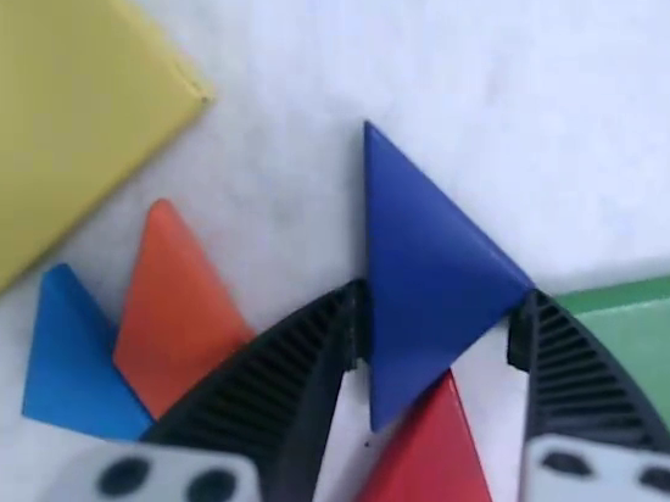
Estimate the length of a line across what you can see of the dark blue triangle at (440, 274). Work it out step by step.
Physical size ≈ 3.0 cm
Opposite edges: (369, 276), (524, 273)
Size in the image = √((524 - 369)² + (276 - 273)²) = 155 px
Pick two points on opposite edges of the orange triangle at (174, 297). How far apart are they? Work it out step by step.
Physical size ≈ 2.2 cm
Opposite edges: (118, 336), (215, 270)
Size in the image = √((215 - 118)² + (336 - 270)²) = 117 px
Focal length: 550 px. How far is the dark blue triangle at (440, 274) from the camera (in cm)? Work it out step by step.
Depth = focal length · physical size / size in the image = 550 · 3.0 / 155 = 10.6 cm
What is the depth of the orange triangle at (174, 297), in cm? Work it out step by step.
Depth = focal length · physical size / size in the image = 550 · 2.2 / 117 = 10.3 cm
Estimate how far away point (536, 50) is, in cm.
9.6
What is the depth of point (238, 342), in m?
0.108
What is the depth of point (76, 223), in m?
0.100
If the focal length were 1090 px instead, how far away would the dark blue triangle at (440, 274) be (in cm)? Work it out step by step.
Depth = focal length · physical size / size in the image = 1090 · 3.0 / 155 = 21.1 cm
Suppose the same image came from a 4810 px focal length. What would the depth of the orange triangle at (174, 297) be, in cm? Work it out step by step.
Depth = focal length · physical size / size in the image = 4810 · 2.2 / 117 = 90.4 cm
